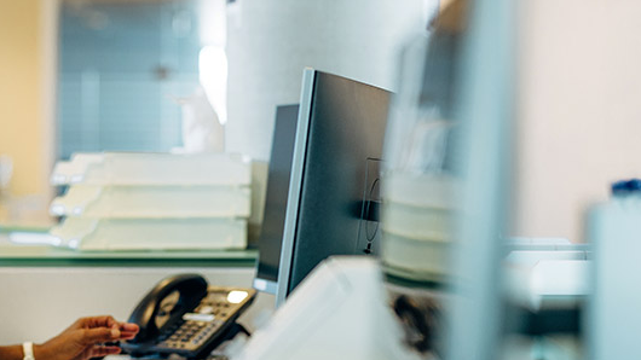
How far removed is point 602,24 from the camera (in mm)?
3620

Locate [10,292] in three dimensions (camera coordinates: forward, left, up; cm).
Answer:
(238, 75, -27)

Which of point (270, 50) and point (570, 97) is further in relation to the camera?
point (570, 97)

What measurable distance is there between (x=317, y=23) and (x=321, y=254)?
1376 millimetres

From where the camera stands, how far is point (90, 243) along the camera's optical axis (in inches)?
96.2

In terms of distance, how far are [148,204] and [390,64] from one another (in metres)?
0.77

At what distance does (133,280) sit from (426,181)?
1802 mm

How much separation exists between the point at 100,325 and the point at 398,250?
4.30 feet

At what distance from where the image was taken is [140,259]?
7.81 feet

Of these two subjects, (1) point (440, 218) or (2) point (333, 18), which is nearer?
(1) point (440, 218)

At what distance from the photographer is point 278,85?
272 cm

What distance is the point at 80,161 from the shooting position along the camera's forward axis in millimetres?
2640

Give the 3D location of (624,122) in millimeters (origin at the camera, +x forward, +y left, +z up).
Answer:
(3626, -1121, 212)

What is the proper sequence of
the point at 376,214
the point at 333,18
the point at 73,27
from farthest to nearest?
the point at 73,27
the point at 333,18
the point at 376,214

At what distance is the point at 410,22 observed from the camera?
9.00 feet

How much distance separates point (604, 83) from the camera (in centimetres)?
362

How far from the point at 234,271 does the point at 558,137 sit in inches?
67.8

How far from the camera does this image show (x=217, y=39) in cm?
1027

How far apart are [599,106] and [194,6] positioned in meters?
6.60

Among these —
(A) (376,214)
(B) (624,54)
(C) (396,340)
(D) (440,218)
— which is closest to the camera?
(D) (440,218)

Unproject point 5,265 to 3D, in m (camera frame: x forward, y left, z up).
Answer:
(2.38, 0.76, -0.21)

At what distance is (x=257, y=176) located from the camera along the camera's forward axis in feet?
8.59

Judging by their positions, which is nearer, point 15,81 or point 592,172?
point 592,172
